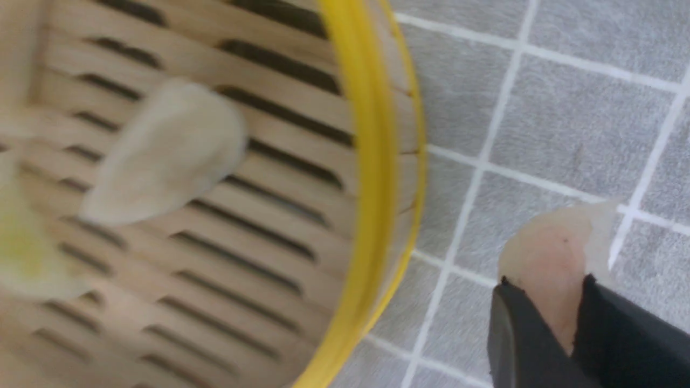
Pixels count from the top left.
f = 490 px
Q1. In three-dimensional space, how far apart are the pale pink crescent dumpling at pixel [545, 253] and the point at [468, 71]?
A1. 6.5 centimetres

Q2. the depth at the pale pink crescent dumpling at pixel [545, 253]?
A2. 12.9 centimetres

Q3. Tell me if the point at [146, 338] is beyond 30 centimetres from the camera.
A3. No

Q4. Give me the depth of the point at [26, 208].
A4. 18.6 centimetres

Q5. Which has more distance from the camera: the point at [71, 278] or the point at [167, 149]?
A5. The point at [71, 278]

